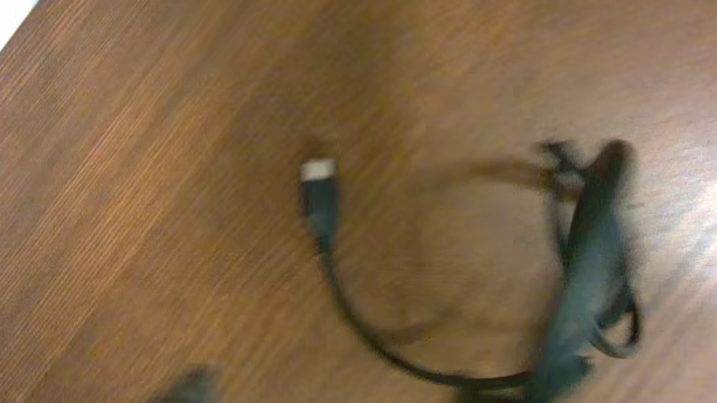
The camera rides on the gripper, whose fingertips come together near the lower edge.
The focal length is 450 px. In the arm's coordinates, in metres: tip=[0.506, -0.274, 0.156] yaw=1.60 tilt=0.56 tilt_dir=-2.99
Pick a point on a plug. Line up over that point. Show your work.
Plug: at (318, 169)
Where the gripper would land: (359, 322)
Error right in the image ~ -0.023 m
Error up in the image ~ 0.087 m
Image right, in the arm's axes = (cos(yaw), sin(yaw)) = (cos(1.60), sin(1.60)) = (-0.029, 1.000)
Image up, in the arm's axes = (-sin(yaw), cos(yaw)) = (-1.000, -0.029)
Move = error right * image right + error up * image up = -0.023 * (-0.029, 1.000) + 0.087 * (-1.000, -0.029) = (-0.086, -0.026) m
Goal = tip + move = (0.506, -0.274) + (-0.086, -0.026) = (0.420, -0.300) m
Distance to move = sqrt((-0.086)**2 + (-0.026)**2) = 0.090 m
Lined up already (within 0.02 m)? 0.090 >= 0.02, so no
